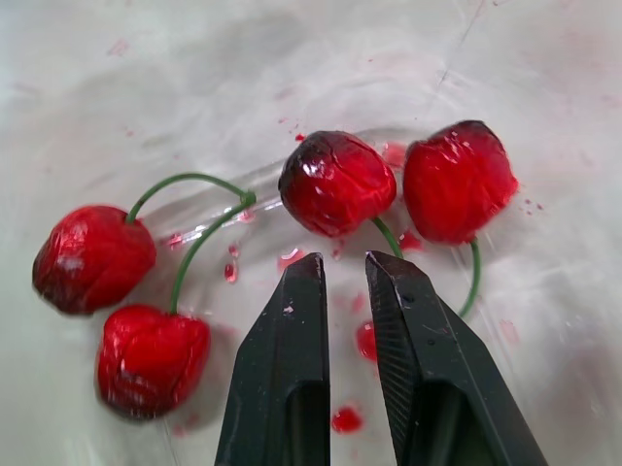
closer: the cherry at (335, 183) or the green stem at (206, 236):
the cherry
viewer distance to the point at (443, 284):
4 inches
depth of the point at (259, 41):
5 inches
estimated depth of the point at (245, 120):
5 inches
farther one between the point at (462, 58) and the point at (451, 161):
the point at (462, 58)
